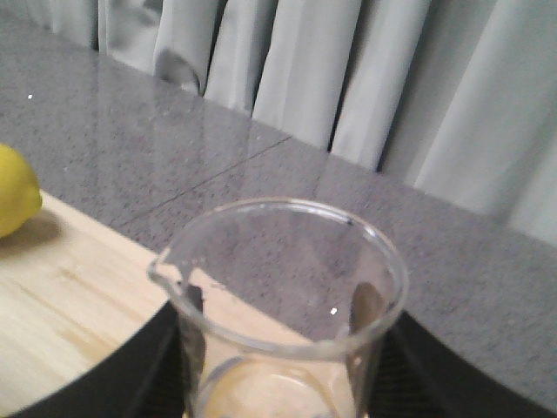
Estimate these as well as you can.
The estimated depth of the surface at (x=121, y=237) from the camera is 11.6 inches.
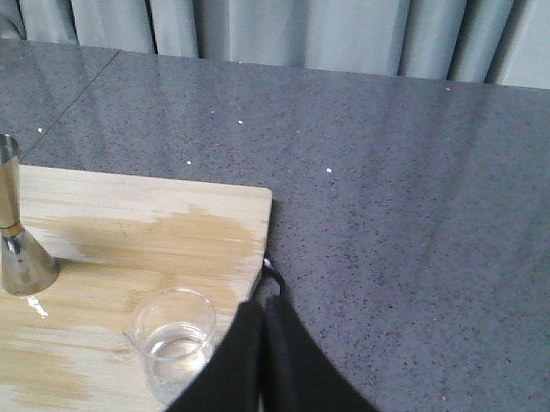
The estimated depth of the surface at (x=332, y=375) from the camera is 3.2 inches.
